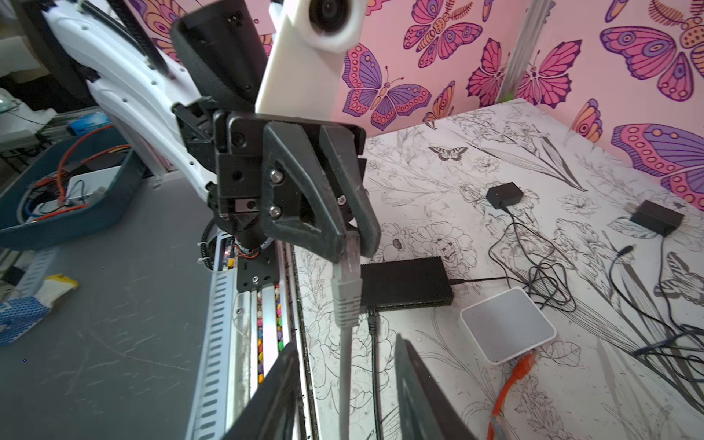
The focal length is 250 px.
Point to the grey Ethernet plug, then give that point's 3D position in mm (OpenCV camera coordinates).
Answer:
(347,281), at (1, 28, 112)

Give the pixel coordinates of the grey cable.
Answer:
[344,362]

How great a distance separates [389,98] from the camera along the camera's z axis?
2.278 ft

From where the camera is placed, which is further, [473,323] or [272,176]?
[473,323]

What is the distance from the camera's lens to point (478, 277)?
0.399 metres

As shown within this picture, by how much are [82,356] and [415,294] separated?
1.670 feet

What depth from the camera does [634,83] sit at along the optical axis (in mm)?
493

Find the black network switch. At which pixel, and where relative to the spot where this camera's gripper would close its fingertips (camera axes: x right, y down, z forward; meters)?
(404,281), offset (0.091, 0.046, 0.284)

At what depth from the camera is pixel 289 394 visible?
8.1cm

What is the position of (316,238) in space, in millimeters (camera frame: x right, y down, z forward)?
(-14, 11, 116)

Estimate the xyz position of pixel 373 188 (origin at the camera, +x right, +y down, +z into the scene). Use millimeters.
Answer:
(61, -53, 548)

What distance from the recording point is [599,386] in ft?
0.977

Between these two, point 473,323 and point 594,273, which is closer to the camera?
point 473,323

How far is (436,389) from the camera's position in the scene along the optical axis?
69mm

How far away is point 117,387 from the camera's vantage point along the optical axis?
1.136 ft

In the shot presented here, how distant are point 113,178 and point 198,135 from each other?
19.58 inches

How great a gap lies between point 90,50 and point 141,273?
0.348 metres

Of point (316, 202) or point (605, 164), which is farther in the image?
point (605, 164)

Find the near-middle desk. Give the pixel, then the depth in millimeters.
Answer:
(494, 152), 580 millimeters

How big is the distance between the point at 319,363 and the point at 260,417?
0.318 m

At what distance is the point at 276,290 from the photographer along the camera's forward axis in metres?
0.421
